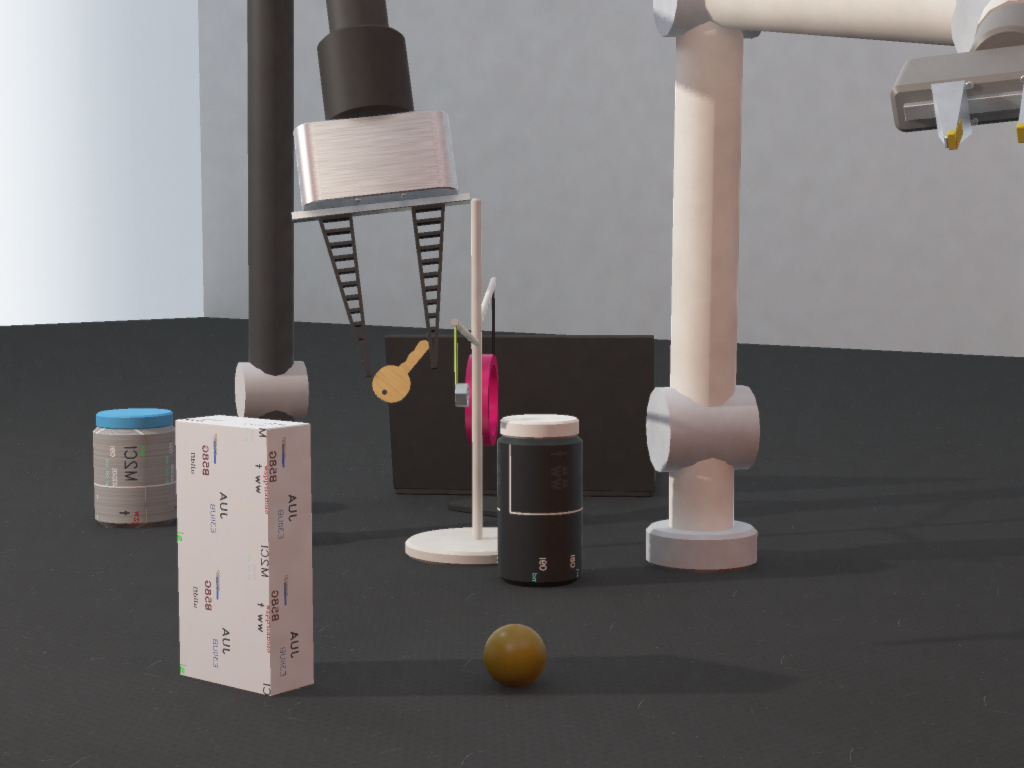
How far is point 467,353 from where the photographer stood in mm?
1959

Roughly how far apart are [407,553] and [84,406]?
1.65 meters

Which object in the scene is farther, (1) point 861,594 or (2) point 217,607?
(1) point 861,594

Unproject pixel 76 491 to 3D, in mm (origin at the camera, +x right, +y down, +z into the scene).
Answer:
(-530, 131, 2063)

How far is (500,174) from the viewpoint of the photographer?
5564 mm

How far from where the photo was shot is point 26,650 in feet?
4.14

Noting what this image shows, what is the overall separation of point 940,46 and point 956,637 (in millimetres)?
3407

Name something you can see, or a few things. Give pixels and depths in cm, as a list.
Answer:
- ball (514, 655): 113.4 cm
- box (245, 552): 113.8 cm

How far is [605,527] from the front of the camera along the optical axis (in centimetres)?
179.3

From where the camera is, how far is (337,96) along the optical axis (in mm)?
1249

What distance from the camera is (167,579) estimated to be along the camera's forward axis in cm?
152.6

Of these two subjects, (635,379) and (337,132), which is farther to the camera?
(635,379)

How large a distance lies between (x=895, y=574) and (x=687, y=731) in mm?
545

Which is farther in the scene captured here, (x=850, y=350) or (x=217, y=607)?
(x=850, y=350)

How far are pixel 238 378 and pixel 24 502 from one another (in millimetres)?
433

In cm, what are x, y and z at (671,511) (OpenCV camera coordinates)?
(14.9, 11.9, 158.4)

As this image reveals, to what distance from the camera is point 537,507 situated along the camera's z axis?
1.47 metres

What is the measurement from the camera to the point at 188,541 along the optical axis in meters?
1.17
